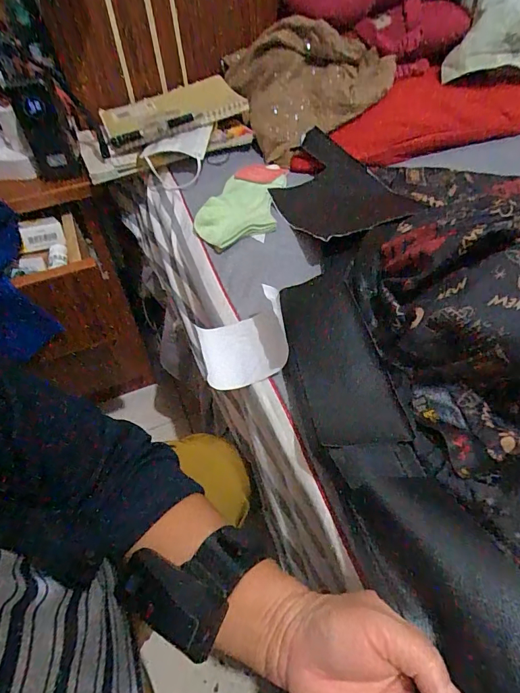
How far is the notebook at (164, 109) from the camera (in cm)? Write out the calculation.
Edges: (107, 139), (244, 98)
Actual span: about 21.3 cm
Apparent span = sqrt((244 - 107)^2 + (139 - 98)^2) = 143 px
Focal length: about 420 px
Distance = focal length * actual span / apparent span = 420 * 21.3 / 143 = 62.6 cm
